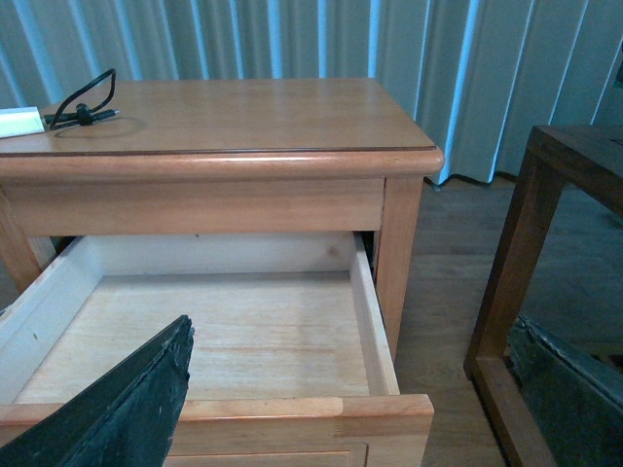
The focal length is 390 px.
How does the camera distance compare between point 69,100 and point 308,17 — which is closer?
point 69,100

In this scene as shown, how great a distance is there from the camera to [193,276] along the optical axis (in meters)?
0.519

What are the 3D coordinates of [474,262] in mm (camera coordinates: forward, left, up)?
(1151, -484, -72)

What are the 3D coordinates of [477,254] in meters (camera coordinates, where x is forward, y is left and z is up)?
(1.187, -0.508, -0.050)

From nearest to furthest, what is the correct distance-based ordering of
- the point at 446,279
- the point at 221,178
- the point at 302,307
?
the point at 221,178, the point at 302,307, the point at 446,279

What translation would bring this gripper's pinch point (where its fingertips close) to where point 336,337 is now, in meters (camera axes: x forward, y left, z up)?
(0.328, -0.019, -0.087)

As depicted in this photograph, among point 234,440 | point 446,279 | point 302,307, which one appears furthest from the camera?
point 446,279

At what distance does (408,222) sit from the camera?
414 mm

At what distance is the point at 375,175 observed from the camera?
0.377m

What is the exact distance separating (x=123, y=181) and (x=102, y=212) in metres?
0.051

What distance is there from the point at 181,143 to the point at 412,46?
3.639 ft

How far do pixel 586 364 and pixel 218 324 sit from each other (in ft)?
1.341

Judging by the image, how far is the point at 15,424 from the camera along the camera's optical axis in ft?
0.773

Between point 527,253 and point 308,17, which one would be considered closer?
point 527,253

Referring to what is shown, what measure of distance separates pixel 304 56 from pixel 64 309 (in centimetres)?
107.5

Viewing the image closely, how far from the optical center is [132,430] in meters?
0.069

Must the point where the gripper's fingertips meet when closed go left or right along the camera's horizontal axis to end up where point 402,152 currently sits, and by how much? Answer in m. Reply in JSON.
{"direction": "right", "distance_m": 0.079}

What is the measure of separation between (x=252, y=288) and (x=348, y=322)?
0.134 m

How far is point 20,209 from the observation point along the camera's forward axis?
391 mm

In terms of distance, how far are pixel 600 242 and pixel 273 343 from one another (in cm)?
131.6

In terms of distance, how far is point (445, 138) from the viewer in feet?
4.681

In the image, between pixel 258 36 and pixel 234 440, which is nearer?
pixel 234 440

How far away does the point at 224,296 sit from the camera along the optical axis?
48.8cm

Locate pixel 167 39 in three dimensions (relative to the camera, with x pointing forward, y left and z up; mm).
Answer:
(1184, 444, 613)

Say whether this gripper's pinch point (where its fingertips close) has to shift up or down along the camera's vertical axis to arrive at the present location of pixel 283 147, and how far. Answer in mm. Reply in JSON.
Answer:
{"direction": "up", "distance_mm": 109}

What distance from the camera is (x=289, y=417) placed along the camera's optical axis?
9.26 inches

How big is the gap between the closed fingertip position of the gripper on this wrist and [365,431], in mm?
178
